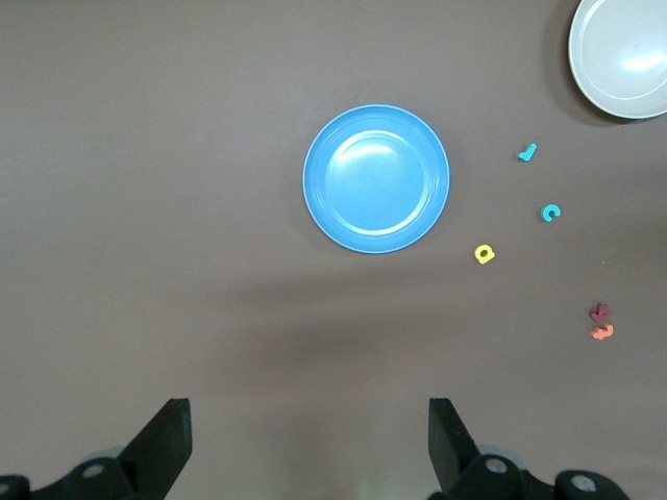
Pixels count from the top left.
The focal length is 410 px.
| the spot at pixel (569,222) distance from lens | 578mm |
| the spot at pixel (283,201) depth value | 566mm |
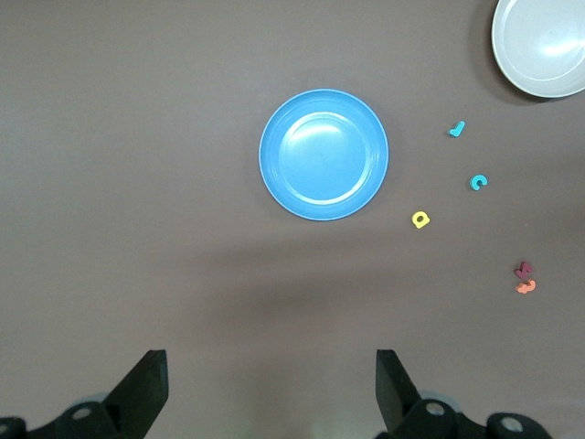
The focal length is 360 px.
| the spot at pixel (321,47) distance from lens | 532mm |
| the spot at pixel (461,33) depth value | 532mm |
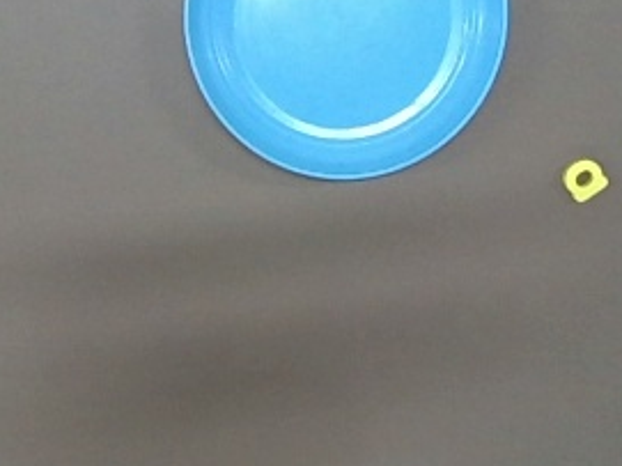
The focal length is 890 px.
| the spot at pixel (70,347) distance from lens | 594mm |
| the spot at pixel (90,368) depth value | 598mm |
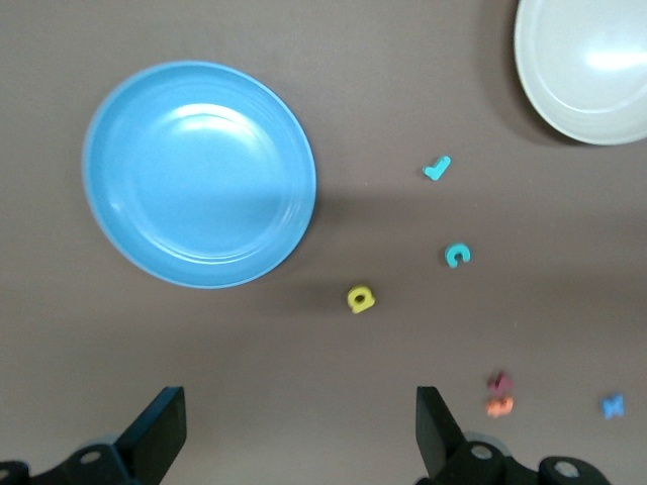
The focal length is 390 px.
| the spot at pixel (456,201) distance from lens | 389mm |
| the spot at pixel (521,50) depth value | 337mm |
